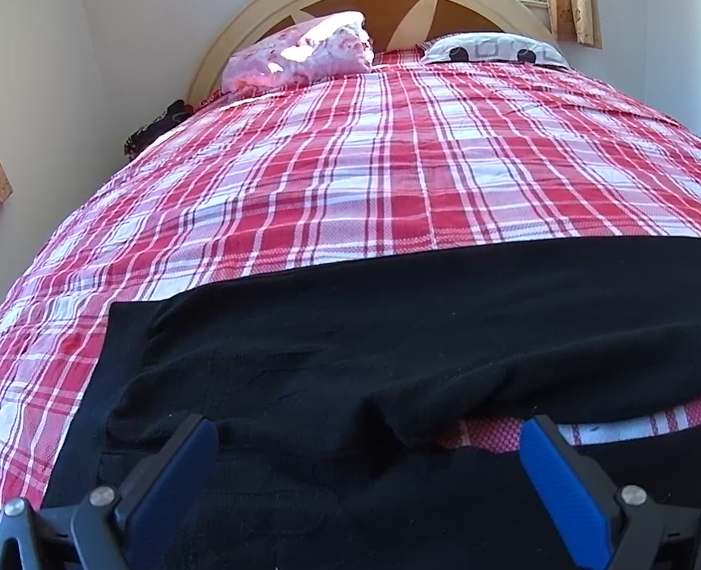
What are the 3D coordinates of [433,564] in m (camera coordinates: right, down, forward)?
(0.032, 0.111, 0.111)

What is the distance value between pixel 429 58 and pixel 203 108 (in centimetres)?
94.9

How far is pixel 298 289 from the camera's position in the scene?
25.4 centimetres

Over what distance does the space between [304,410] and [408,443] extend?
5.7 centimetres

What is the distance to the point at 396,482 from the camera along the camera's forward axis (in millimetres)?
137

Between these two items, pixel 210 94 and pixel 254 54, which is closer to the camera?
pixel 254 54

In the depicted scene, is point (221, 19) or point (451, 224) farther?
point (221, 19)

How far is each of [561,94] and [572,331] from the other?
2.749 ft

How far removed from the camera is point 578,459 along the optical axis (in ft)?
0.234

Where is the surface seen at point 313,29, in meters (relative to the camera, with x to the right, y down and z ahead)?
(-0.144, -0.927, 1.077)

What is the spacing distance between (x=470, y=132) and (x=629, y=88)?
1.794m

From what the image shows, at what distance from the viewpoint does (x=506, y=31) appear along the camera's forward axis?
1300 mm

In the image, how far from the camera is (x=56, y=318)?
32.3 cm

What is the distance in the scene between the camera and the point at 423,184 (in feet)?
1.256

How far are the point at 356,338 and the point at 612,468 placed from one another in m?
0.160

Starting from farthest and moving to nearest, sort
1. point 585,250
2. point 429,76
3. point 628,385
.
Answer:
1. point 429,76
2. point 585,250
3. point 628,385

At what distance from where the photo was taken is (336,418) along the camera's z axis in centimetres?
16.3

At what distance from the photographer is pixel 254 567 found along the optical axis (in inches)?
4.78

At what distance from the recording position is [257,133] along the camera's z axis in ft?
2.262

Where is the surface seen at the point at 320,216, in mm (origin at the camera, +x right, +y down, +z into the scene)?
(-30, -68, 359)

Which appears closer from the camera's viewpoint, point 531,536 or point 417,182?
point 531,536

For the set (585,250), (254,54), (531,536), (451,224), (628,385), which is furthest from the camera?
(254,54)

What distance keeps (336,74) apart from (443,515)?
1.235 meters
